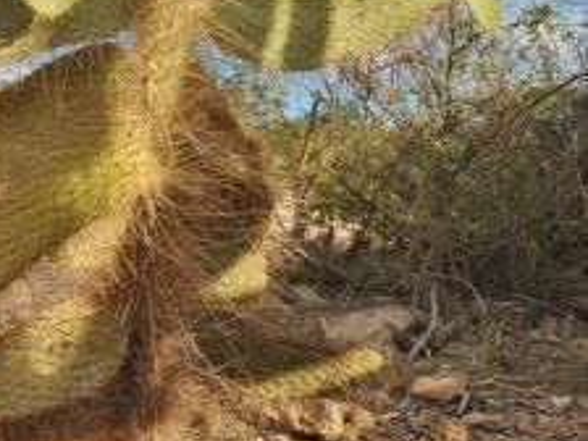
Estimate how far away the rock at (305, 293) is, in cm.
547.1
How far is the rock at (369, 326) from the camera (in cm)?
462.5
